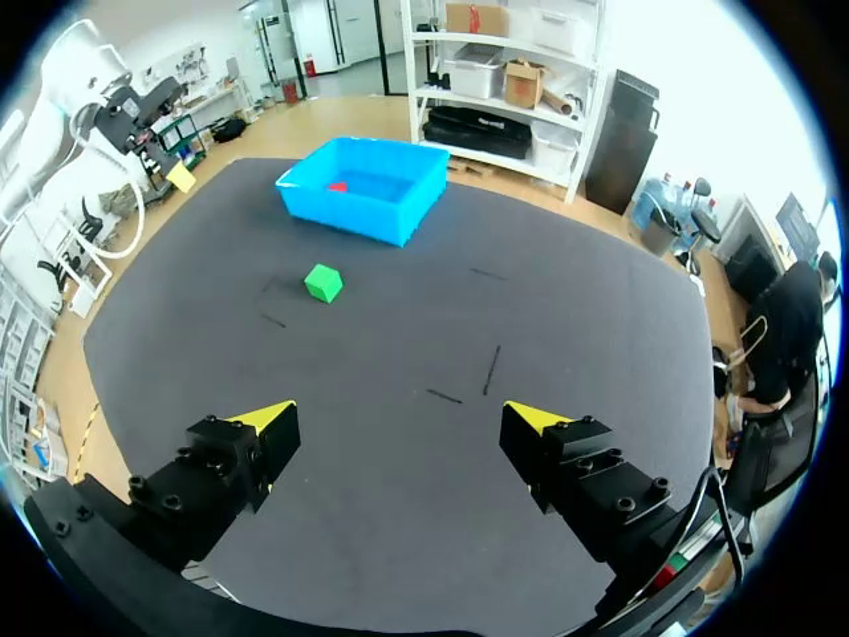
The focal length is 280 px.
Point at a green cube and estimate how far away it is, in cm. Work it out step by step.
Location: (321, 282)
Endpoints: (314, 298), (334, 268)
Span in pixels = √((334 − 314)² + (298 − 268)²) = 36 px
Actual span ≈ 4.3 cm
Distance = focal length × actual span ÷ span in pixels = 280 × 4.3 ÷ 36 = 33.4 cm
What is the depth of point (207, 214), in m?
0.477
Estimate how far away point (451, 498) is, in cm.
21.1
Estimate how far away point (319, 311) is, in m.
0.327
